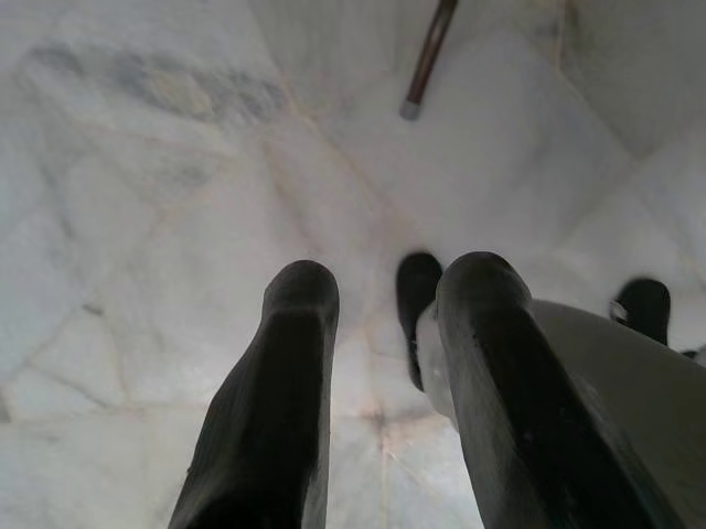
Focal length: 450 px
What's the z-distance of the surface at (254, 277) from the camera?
About 599 mm.
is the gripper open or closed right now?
it's open
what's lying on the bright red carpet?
it's not red carpet, it's a pale marble-look floor
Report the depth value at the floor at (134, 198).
About 603 mm.
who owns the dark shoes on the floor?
i can't tell who owns them from the photo.
